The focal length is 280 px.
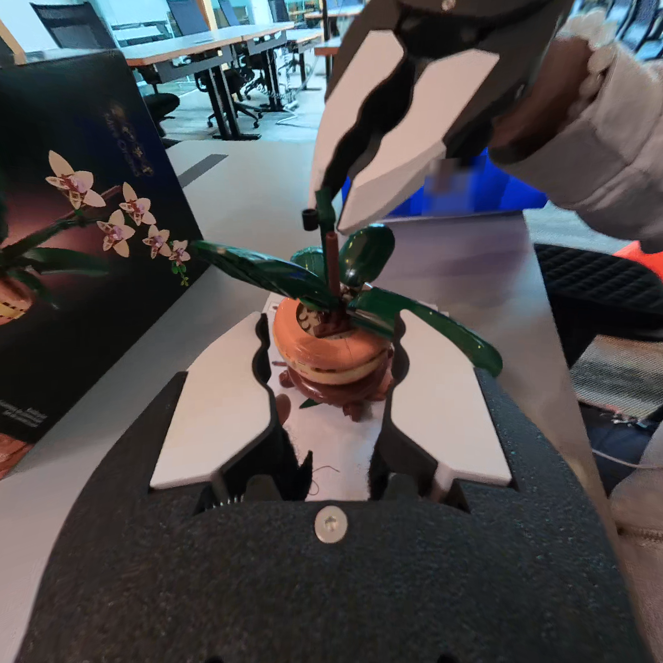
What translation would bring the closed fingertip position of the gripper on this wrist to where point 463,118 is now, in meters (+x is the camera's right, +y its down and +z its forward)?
(0.054, -0.078, -0.030)

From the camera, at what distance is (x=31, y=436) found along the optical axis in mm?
204

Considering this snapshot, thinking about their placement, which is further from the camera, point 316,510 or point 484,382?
point 484,382

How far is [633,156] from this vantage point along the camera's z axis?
179 millimetres

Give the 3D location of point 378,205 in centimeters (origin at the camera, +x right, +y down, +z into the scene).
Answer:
(2.2, -5.8, 12.8)

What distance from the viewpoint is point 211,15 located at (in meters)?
3.31

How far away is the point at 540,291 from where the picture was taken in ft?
0.93

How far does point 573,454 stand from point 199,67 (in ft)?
9.61

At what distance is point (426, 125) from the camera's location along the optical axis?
0.12 m

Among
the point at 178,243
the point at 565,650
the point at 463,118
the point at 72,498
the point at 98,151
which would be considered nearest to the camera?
the point at 565,650

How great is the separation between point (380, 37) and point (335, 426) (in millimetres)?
223

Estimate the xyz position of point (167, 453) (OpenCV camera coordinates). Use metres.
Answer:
(-0.039, 0.029, 0.066)

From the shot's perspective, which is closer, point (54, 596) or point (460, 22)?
point (54, 596)

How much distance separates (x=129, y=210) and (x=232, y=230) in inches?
6.84

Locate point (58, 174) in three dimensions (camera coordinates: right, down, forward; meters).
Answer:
(-0.184, -0.106, 0.187)

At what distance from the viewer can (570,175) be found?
0.645ft

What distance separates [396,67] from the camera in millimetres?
126

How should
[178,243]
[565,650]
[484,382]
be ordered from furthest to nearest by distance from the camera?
[178,243]
[484,382]
[565,650]

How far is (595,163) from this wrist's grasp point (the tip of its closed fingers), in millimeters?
209

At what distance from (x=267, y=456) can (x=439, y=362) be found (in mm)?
61

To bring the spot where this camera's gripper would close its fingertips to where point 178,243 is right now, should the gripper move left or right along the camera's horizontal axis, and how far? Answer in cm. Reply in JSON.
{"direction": "left", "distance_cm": 16.1}

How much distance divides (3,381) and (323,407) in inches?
8.42

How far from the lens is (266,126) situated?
3225 mm

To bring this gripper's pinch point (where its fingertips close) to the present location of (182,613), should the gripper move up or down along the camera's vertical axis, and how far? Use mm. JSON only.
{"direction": "down", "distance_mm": 50}

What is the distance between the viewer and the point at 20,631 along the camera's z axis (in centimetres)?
14.3

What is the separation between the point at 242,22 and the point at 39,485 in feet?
23.19

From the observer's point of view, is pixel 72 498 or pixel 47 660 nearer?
pixel 47 660
